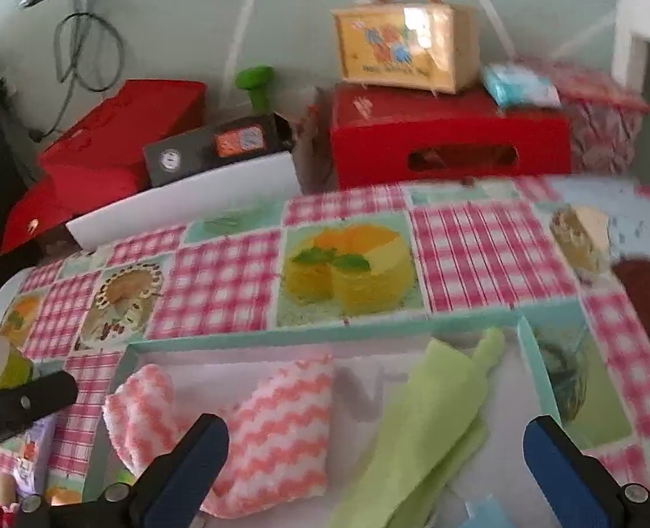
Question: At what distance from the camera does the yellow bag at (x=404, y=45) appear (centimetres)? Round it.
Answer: 44

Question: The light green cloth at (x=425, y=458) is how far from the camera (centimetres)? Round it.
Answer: 16

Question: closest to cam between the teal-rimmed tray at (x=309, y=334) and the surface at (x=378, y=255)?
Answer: teal-rimmed tray at (x=309, y=334)

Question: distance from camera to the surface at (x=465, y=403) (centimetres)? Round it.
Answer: 18

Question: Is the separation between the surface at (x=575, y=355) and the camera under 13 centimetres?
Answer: No

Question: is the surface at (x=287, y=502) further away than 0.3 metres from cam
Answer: No

